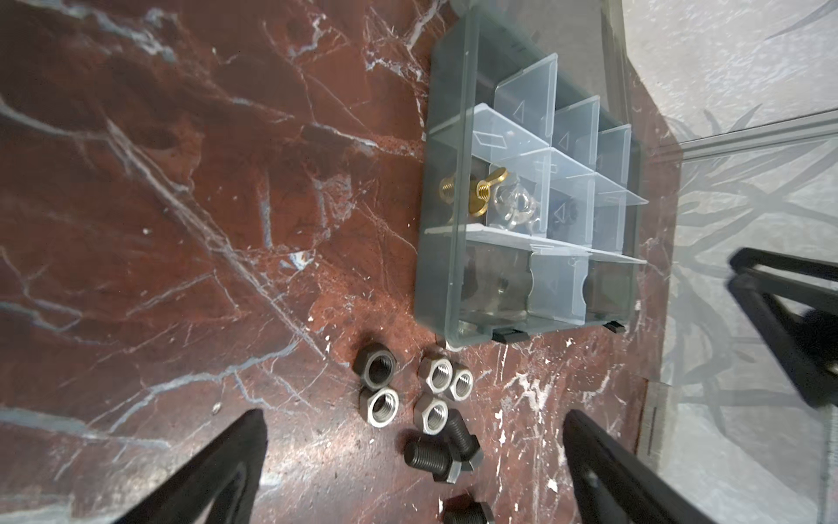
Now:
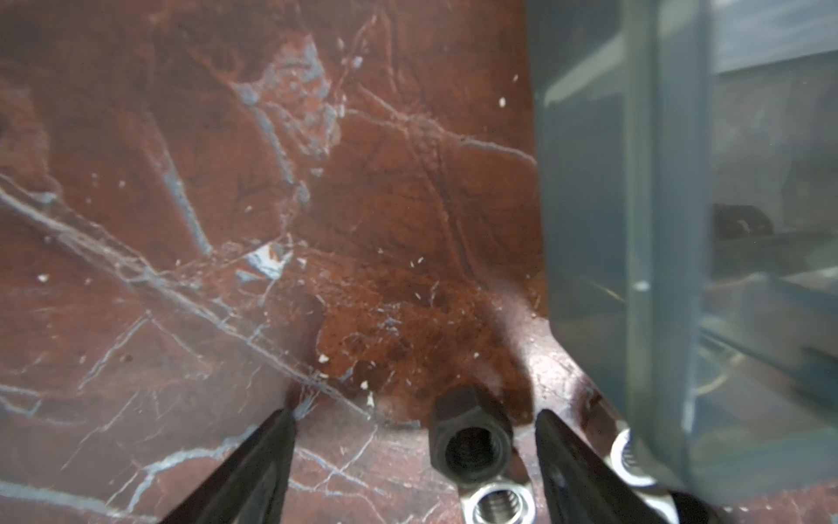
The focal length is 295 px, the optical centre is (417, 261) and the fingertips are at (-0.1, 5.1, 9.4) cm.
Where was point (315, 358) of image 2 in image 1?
[306, 318]
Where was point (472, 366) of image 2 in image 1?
[379, 334]
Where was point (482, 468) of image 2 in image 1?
[383, 380]
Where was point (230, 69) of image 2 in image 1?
[314, 172]
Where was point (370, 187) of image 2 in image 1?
[356, 240]
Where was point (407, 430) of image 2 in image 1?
[342, 368]
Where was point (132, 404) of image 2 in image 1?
[168, 332]
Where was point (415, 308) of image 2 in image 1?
[361, 300]
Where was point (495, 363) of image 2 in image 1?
[388, 334]
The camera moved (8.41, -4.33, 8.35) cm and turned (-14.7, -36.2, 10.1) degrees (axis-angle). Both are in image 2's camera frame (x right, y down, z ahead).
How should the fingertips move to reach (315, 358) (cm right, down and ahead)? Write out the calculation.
Match in image 1: (306, 318)
Lens distortion: small
With the camera's turn undone = (306, 318) rotated by (14.7, 36.2, -10.1) degrees = (504, 240)
Disparity in x = 504 - 315 = 189 px
Pixels from centre = 504 - 417 = 87 px
Depth = (focal length × move right - pixels from centre × move ahead) / disparity = (295 × 8.41 - 87 × 8.35) / 189 = (2480.95 - 726.45) / 189 = 1754.5 / 189 = 9.3 cm
Right of the camera = (x - centre x) × depth / focal length = (315 - 417) × 9.3 / 295 = -3.2 cm
Down from the camera = (y - centre y) × depth / focal length = (358 - 261) × 9.3 / 295 = 3.1 cm
From the fingertips = (right, down, depth) - fingertips = (-3.2, 3.1, 9.3) - (-0.1, 5.1, 9.4) = (-3.1, -2.0, -0.1) cm
Is that point where the fingertips would close? no
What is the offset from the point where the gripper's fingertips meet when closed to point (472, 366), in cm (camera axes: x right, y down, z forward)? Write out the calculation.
Match in image 1: (379, 334)
Lens distortion: small
With the camera's turn undone = (379, 334) rotated by (14.7, 36.2, -10.1) degrees = (586, 247)
Disparity in y = 247 - 366 = -119 px
Pixels from centre = 247 - 261 = -14 px
Depth = (focal length × move down - pixels from centre × move ahead) / disparity = (295 × (-4.33) - (-14) × 8.35) / (-119) = (-1277.35 - (-116.9)) / (-119) = -1160.45 / (-119) = 9.8 cm
Right of the camera ≈ 1.8 cm
Down from the camera ≈ 3.3 cm
From the fingertips = (right, down, depth) - fingertips = (1.8, 3.3, 9.8) - (-0.1, 5.1, 9.4) = (1.9, -1.8, 0.4) cm
Is that point where the fingertips would close? maybe
